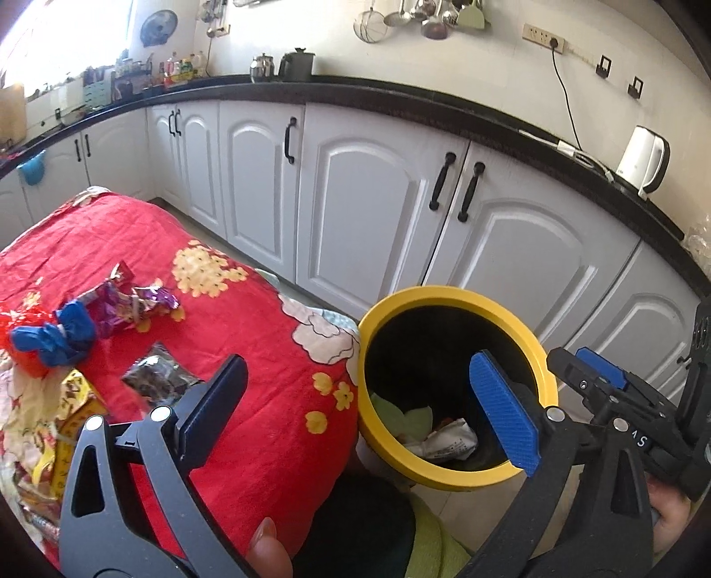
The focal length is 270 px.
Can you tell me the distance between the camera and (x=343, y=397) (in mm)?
205

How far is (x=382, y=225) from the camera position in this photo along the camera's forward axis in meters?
0.631

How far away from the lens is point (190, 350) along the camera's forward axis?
0.193m

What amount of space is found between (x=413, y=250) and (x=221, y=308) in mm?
483

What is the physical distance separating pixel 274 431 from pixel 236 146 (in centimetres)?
87.1

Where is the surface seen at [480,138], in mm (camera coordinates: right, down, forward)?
(224, -259, 401)

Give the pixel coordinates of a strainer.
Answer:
(370,26)

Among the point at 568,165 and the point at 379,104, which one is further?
the point at 379,104

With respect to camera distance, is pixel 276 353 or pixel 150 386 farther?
pixel 276 353

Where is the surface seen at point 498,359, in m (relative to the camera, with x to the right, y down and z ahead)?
(0.219, 0.116, 0.365)

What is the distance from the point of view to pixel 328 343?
226 millimetres

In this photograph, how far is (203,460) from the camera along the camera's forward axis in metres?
0.065

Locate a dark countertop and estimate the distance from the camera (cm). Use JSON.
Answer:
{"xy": [378, 95], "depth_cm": 44.3}

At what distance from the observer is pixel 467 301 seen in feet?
1.228

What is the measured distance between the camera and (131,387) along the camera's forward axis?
0.464 ft

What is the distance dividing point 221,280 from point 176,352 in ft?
0.271

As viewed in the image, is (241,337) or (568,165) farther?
(568,165)

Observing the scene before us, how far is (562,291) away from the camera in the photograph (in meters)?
0.453

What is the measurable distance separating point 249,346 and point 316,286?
0.686m
